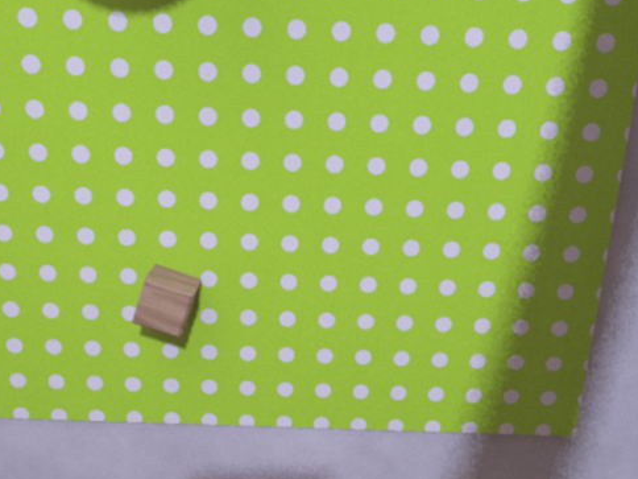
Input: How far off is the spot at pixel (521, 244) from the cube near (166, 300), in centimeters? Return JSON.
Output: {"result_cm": 18.3}
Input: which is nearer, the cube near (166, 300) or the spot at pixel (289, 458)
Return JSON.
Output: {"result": "cube near (166, 300)"}
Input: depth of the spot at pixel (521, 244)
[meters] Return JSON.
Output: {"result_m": 0.339}
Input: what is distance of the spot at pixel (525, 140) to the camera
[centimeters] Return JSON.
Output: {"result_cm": 32.5}
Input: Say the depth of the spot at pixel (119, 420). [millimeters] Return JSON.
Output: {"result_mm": 363}
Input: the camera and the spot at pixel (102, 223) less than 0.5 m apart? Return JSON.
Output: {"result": true}
